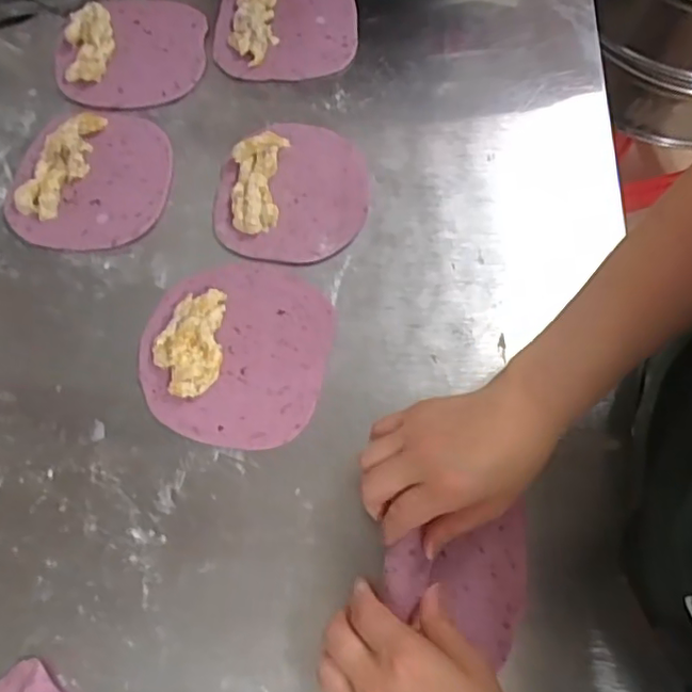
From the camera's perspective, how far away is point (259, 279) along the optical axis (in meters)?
0.52

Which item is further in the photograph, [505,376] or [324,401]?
[324,401]

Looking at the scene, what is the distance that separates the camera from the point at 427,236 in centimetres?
54.0

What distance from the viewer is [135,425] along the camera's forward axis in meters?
0.47

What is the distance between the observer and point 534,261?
52.2 centimetres

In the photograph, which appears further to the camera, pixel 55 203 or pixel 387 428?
pixel 55 203

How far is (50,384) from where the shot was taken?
1.604 ft

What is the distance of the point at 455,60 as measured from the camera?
601mm

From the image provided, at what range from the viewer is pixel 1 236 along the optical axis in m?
0.53

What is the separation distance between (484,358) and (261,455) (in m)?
0.18

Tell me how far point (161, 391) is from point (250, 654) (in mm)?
195

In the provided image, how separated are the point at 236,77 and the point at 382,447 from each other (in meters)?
0.38

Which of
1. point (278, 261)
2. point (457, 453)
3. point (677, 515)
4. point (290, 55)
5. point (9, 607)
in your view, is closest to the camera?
point (677, 515)

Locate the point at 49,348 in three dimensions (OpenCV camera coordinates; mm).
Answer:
(-232, 2, 499)

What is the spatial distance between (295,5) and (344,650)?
0.56 m

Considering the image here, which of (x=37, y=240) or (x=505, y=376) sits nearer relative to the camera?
(x=505, y=376)

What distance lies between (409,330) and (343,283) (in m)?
0.07

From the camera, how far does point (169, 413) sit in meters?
0.48

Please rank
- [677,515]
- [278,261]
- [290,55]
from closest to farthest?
[677,515]
[278,261]
[290,55]

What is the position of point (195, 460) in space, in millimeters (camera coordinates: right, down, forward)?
(-110, 83, 467)

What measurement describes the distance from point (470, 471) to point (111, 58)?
0.50 meters

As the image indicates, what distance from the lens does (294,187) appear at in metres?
0.55

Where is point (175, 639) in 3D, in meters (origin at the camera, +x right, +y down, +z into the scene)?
(-0.113, 0.195, 0.426)
